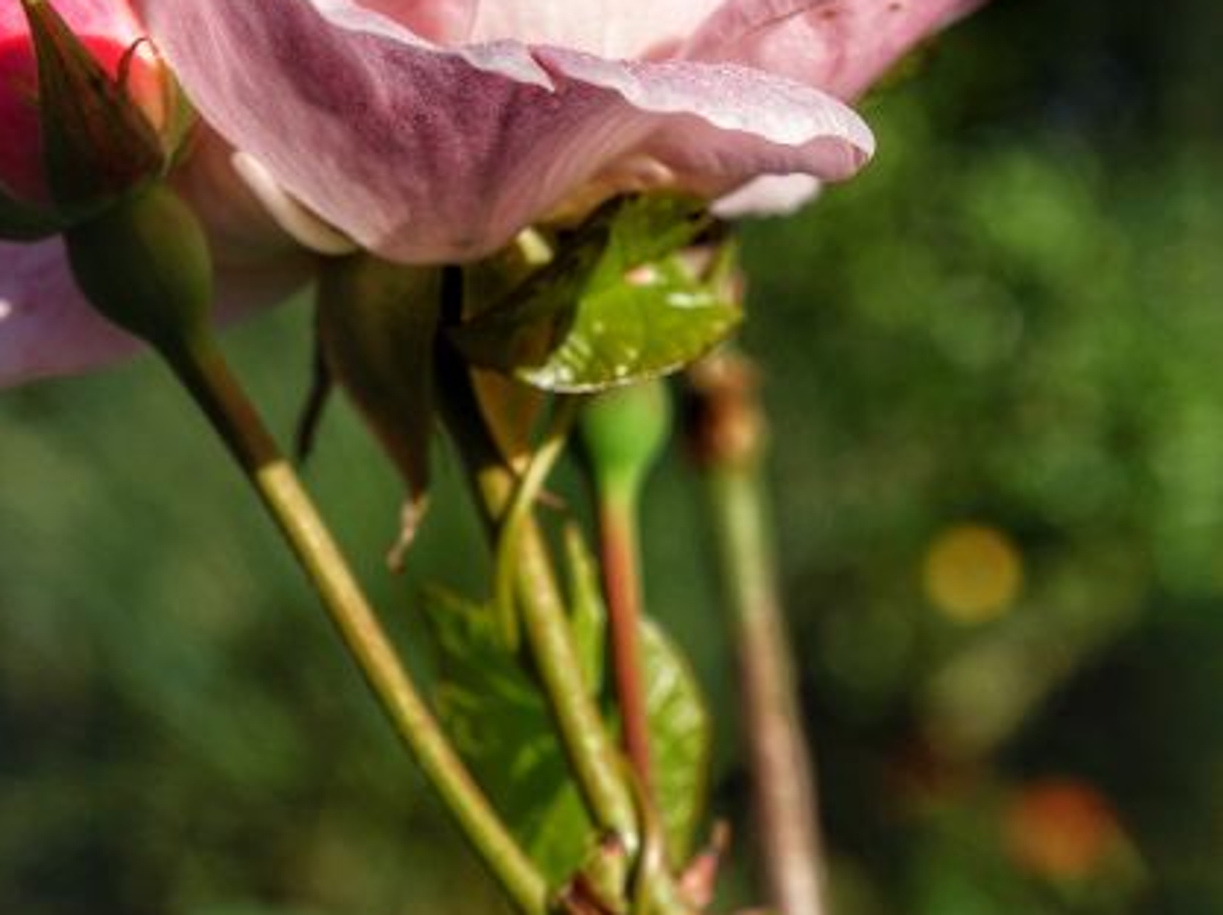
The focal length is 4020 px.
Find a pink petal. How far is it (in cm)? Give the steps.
Pixel: (444, 104)
Edges: (156, 39), (849, 168)
Span in pixels = sqrt((849 - 156)^2 + (168 - 39)^2) = 705 px
Actual span: about 3.9 cm
Distance from the camera = focal length * actual span / span in pixels = 4020 * 3.9 / 705 = 22.2 cm
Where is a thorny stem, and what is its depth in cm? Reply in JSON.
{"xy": [359, 620], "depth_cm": 22.5}
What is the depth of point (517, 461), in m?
0.244
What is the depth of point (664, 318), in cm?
23.9
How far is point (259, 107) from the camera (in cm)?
22.4
